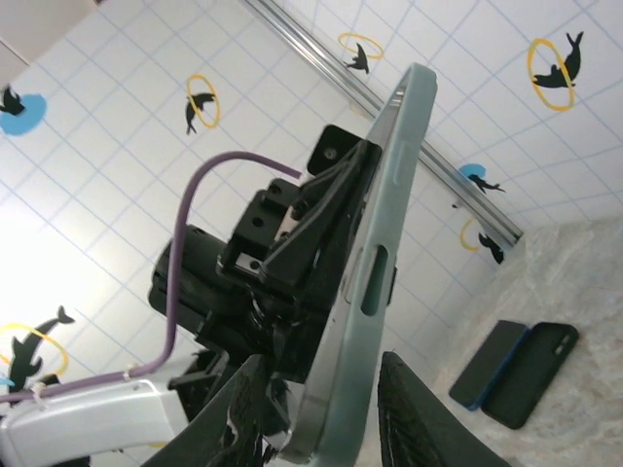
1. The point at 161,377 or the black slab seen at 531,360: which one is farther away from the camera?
It would be the black slab seen at 531,360.
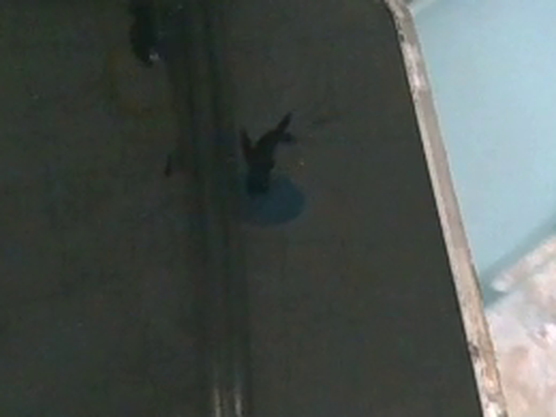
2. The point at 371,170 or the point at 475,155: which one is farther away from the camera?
It would be the point at 475,155.
